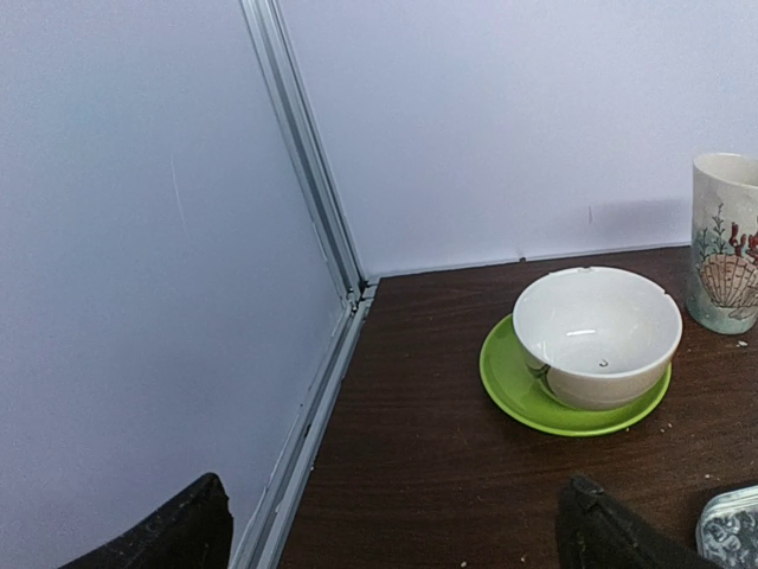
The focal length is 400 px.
Which side of the shell-pattern mug is its far side from the gripper, right or left, as the camera sees it?
right
If the image is split into two equal columns numbered 0 and 1 from the left, which holds the shell-pattern mug, column 1 or column 0?
column 1
